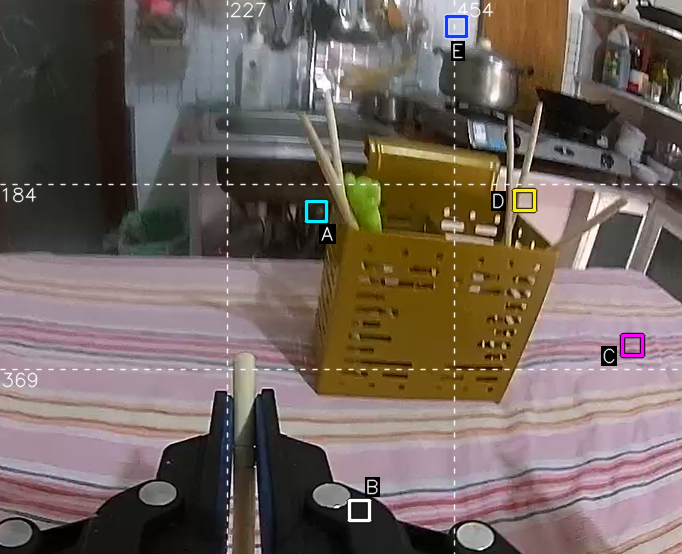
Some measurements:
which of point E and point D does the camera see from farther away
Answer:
point E
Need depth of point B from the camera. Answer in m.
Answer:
0.07 meters
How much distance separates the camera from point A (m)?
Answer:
1.25 meters
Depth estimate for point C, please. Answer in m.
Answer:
0.44 meters
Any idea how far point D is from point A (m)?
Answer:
0.61 meters
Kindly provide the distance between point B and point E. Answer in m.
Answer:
1.74 meters
